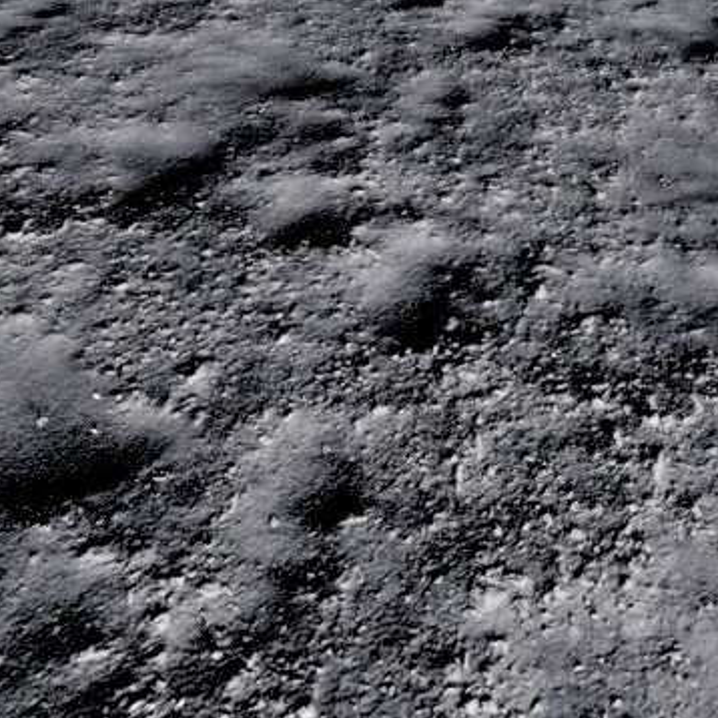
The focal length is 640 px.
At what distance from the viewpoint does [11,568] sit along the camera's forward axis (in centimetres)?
277

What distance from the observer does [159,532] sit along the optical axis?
300 cm

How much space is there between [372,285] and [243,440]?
1433 mm

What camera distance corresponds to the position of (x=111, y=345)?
3.60m

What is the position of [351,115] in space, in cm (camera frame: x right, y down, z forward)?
(-9, -211, 549)

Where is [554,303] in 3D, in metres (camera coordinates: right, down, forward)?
(1.23, -0.37, 4.40)

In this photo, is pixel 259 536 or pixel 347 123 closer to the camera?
pixel 259 536

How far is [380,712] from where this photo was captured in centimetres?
273

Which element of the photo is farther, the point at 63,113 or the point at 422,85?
the point at 422,85

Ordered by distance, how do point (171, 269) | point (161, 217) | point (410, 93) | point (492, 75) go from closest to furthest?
point (171, 269)
point (161, 217)
point (410, 93)
point (492, 75)

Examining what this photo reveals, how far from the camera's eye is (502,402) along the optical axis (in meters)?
3.83

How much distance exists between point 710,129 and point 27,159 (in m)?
5.81

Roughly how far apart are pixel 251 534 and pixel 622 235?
3.52 meters

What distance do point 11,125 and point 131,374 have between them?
2772mm

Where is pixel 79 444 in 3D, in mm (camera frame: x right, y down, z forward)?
(-1471, 441, 3193)

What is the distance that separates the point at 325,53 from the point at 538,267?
3.20 m

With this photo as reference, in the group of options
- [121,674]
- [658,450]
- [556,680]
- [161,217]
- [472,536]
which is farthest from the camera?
[161,217]

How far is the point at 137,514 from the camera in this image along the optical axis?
9.93 ft

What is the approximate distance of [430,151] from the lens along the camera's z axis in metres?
5.30

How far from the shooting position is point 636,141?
19.1 ft

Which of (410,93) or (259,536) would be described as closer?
(259,536)

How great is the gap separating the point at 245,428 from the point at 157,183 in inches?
87.1

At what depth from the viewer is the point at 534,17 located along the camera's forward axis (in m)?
7.16
